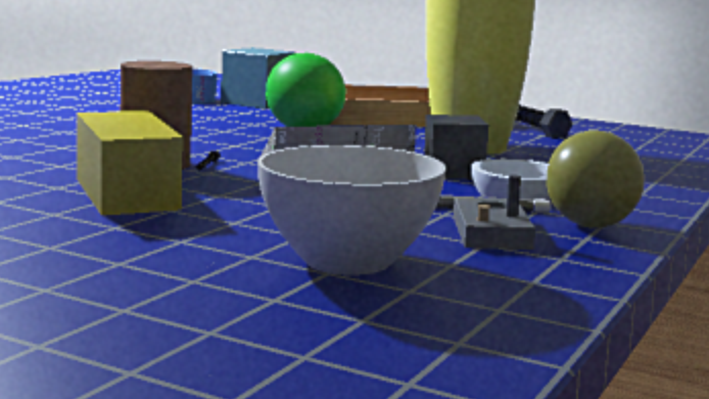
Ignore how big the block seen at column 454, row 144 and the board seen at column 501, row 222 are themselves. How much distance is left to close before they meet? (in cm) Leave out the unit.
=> 10.0
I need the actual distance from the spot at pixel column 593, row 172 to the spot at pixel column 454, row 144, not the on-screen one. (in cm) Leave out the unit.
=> 15.1
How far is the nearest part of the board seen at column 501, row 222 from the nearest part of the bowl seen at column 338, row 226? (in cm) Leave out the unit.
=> 3.1
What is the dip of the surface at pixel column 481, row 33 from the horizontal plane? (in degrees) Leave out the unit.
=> 87
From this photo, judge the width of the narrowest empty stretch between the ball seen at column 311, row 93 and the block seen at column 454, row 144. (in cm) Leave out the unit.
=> 12.2
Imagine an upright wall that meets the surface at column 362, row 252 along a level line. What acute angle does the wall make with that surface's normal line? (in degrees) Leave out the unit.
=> 54
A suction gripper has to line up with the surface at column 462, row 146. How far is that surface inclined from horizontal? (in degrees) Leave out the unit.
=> 90
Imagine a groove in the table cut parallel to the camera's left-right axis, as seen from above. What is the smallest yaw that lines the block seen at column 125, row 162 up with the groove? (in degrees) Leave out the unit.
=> 67
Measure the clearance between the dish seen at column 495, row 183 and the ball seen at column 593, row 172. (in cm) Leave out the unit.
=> 2.6
